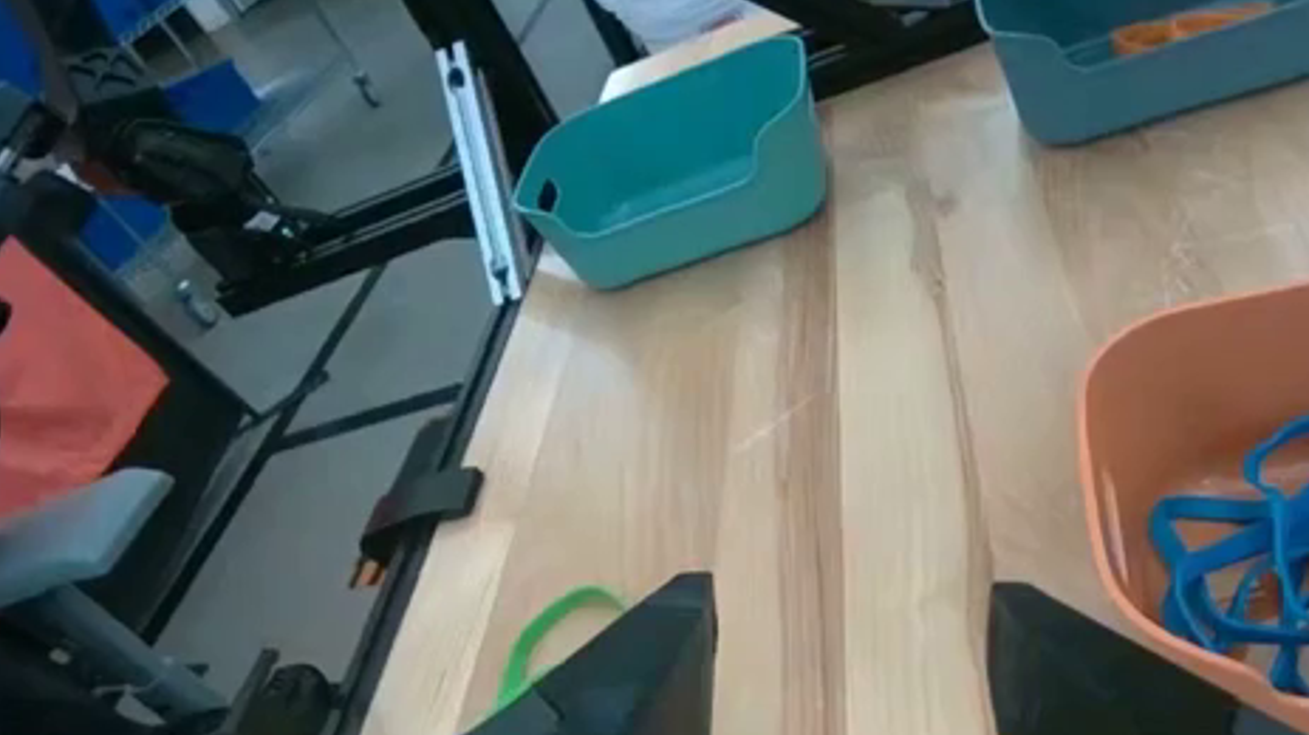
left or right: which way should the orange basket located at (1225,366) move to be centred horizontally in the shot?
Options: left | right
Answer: left
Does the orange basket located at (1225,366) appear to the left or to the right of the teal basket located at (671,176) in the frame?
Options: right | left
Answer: right
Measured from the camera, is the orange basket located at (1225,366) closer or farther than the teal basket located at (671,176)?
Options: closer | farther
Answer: closer
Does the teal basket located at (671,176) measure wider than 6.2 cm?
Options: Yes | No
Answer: Yes
